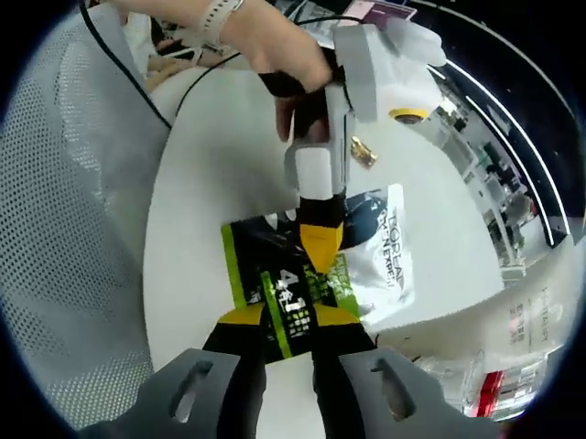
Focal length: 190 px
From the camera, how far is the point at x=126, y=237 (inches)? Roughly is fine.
Around 5 in.
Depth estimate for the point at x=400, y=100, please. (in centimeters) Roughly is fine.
About 8 cm from the camera.
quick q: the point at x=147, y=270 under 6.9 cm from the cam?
Nope
